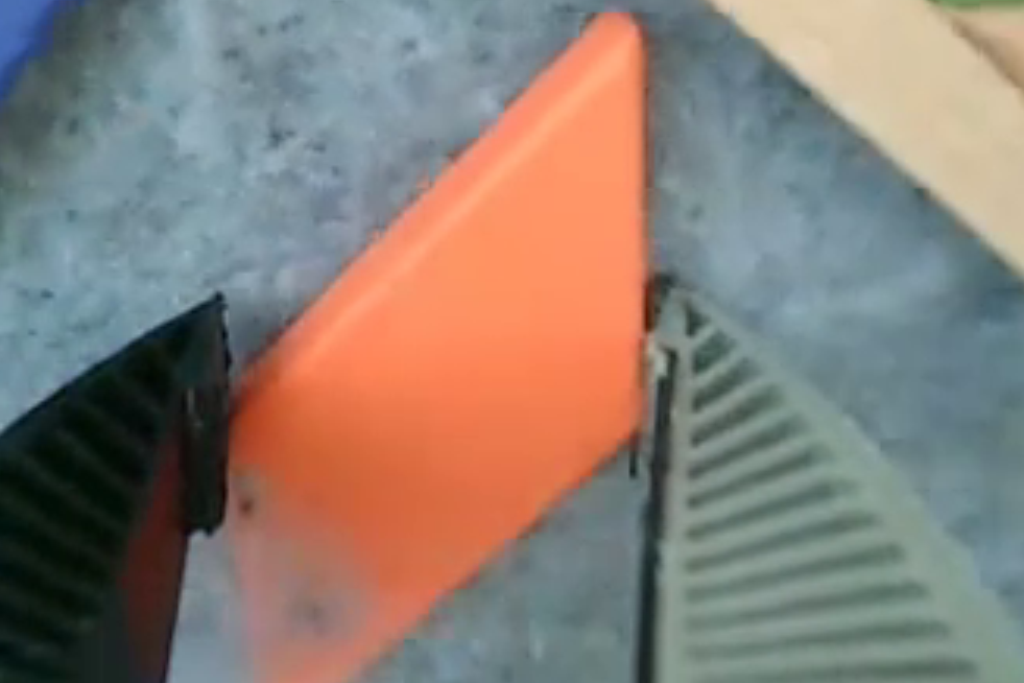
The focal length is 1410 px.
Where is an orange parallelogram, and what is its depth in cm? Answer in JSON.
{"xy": [458, 386], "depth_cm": 11.3}
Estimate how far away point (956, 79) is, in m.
0.10
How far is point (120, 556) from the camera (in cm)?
9.6
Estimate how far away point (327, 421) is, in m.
0.12
